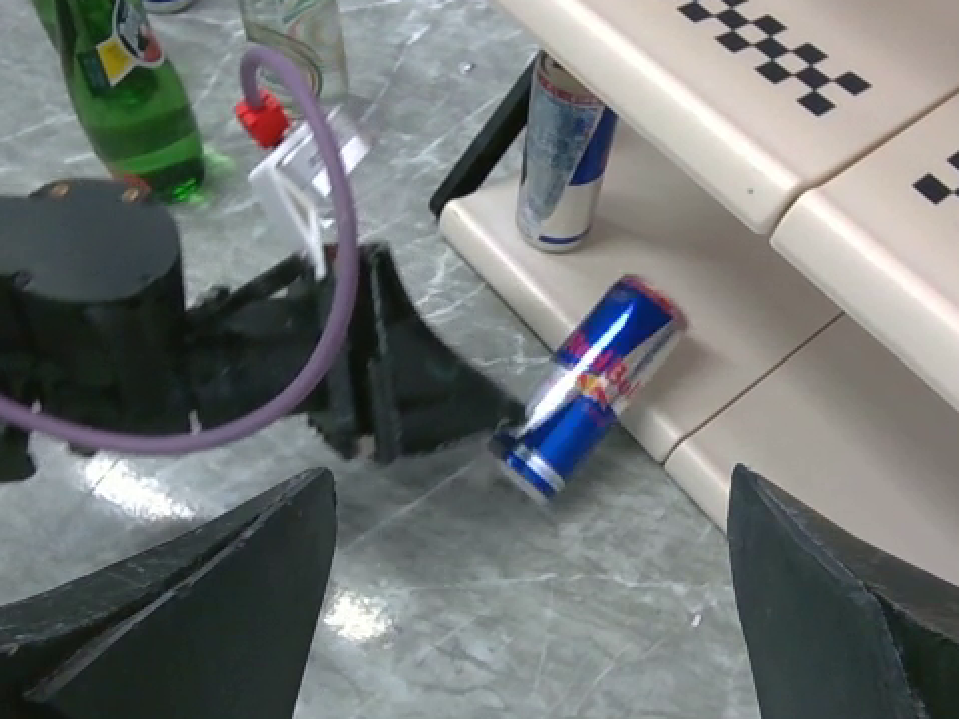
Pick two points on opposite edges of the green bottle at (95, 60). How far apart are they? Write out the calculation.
Actual size: about 5.8 cm
Endpoints: (64, 76), (152, 32)
Apparent size = sqrt((152 - 64)^2 + (76 - 32)^2) = 98 px
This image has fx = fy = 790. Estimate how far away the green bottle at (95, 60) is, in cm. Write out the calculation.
Depth = focal length * actual size / apparent size = 790 * 5.8 / 98 = 46.8 cm
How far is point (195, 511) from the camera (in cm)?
44.6
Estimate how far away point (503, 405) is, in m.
0.40
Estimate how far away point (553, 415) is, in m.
0.43
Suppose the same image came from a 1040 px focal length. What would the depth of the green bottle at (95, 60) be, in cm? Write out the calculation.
Depth = focal length * actual size / apparent size = 1040 * 5.8 / 98 = 61.6 cm
